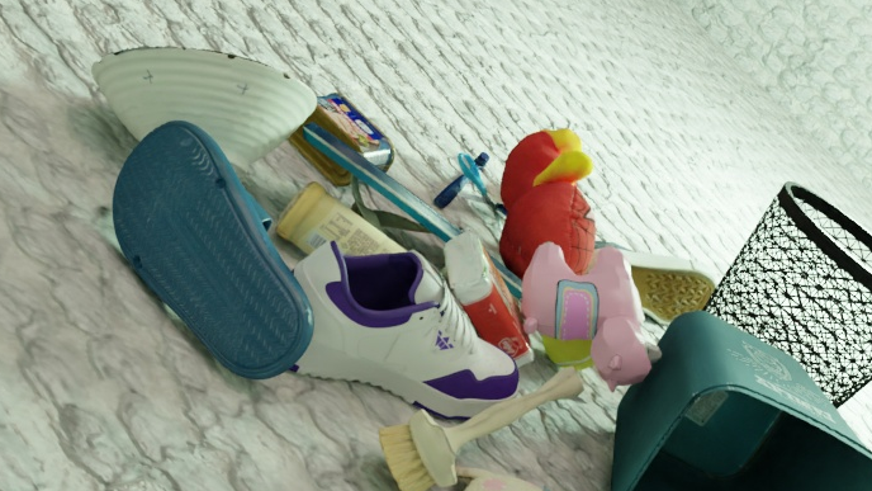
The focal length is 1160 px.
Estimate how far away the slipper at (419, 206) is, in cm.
109.2
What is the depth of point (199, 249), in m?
0.816
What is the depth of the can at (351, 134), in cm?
115.1
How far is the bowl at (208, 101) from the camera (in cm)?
95.2
